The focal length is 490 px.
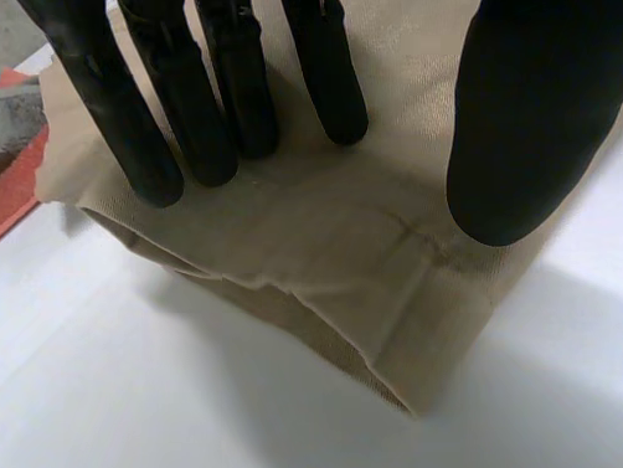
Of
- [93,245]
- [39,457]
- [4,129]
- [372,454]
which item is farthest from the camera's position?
[4,129]

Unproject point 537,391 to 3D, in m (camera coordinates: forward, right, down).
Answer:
(0.138, 0.063, 0.044)

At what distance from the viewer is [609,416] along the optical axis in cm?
13.0

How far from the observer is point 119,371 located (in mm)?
179

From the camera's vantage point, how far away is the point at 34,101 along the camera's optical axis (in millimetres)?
332

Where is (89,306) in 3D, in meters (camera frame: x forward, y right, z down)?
(0.206, -0.094, 0.031)

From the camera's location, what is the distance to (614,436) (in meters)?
0.13

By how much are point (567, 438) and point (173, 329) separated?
13.2 centimetres

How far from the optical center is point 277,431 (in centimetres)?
15.1

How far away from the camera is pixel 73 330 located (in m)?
0.20

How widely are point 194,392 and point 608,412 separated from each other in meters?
0.12

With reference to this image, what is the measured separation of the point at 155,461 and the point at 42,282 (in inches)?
4.58

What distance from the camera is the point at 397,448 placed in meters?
0.14

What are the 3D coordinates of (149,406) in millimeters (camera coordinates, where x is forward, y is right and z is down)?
(167, -55, 59)

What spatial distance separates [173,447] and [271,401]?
34mm

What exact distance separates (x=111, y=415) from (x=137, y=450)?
0.02 metres

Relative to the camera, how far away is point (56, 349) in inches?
7.73

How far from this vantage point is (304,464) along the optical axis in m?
0.14

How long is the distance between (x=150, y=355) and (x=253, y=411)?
49 mm

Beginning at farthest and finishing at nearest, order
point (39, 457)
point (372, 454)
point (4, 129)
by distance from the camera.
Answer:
point (4, 129) > point (39, 457) > point (372, 454)

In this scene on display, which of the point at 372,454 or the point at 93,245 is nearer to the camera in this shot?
the point at 372,454

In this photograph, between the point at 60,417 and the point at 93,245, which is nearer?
the point at 60,417
